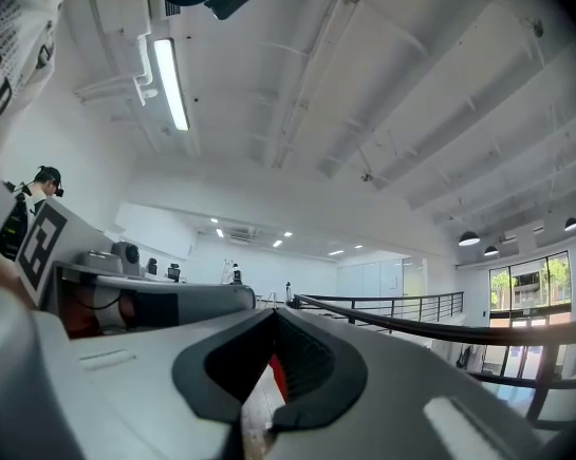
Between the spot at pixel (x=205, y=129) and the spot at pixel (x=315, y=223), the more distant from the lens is the spot at pixel (x=315, y=223).
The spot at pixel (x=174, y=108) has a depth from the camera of 125 cm.
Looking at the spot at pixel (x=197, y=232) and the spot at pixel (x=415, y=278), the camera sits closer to the spot at pixel (x=415, y=278).
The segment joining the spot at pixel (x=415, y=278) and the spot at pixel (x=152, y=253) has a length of 841 cm.
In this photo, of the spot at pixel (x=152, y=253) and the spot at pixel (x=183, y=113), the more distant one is the spot at pixel (x=152, y=253).
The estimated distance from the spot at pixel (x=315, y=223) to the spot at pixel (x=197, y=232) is 510 cm.
